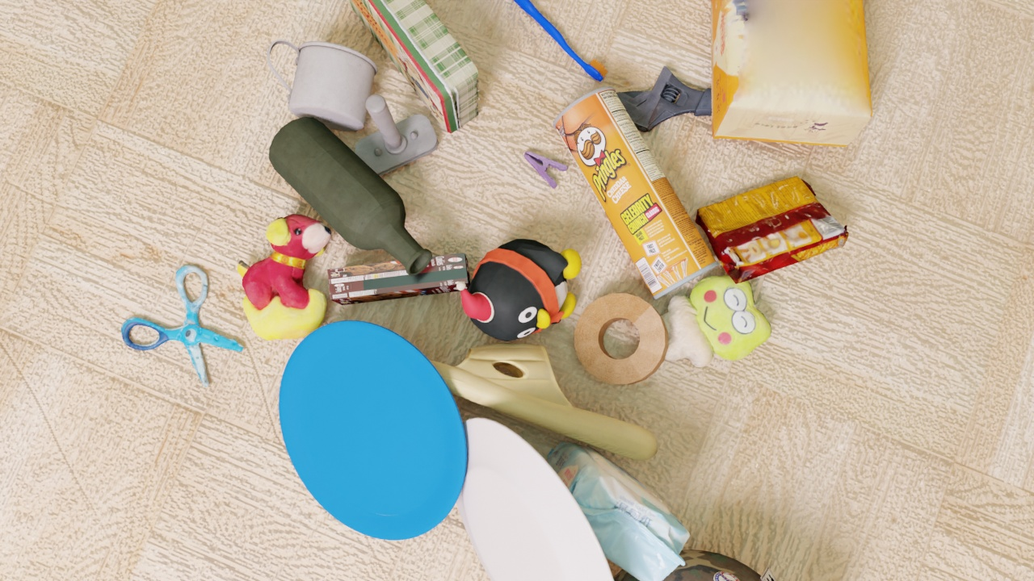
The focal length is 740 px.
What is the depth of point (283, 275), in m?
0.747
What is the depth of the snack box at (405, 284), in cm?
77.8
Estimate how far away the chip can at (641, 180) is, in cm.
77.4
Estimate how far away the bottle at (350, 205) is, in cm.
75.7
